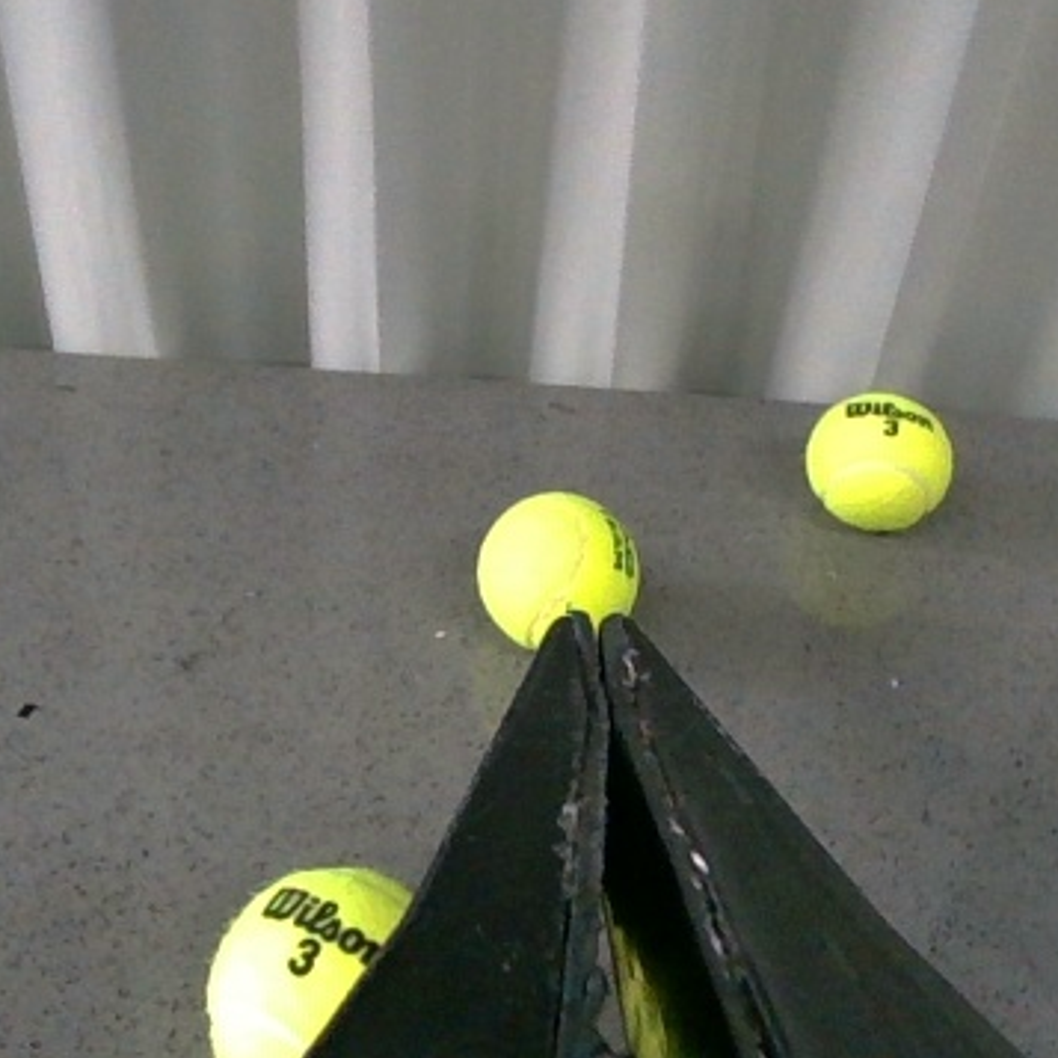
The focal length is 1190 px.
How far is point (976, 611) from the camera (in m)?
0.546
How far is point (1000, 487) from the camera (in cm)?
64.3
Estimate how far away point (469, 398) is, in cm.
69.1
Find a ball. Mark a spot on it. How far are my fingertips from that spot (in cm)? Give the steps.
Where the fingertips would meet: pixel (570, 663), depth ~ 10.2 cm
Ball: pixel (558, 552), depth ~ 46.7 cm
Forward = object depth - fingertip depth = 46.7 - 10.2 = 36.5 cm
Right of the fingertips ~ 2.7 cm
Down from the fingertips ~ 3.3 cm
Straight-line distance = sqrt(forward**2 + right**2 + down**2) = sqrt(36.5**2 + 2.7**2 + 3.3**2) = 36.7 cm
